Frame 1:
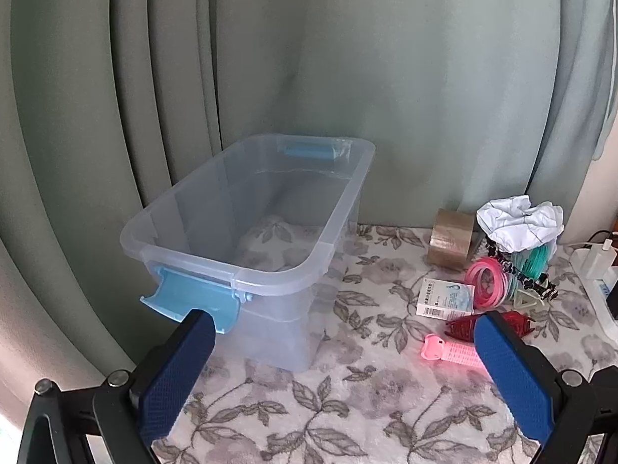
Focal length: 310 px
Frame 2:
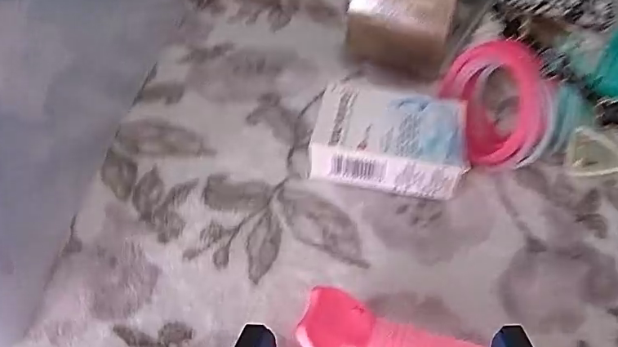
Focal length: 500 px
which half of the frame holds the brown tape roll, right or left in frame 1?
right
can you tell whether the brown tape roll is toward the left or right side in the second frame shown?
right
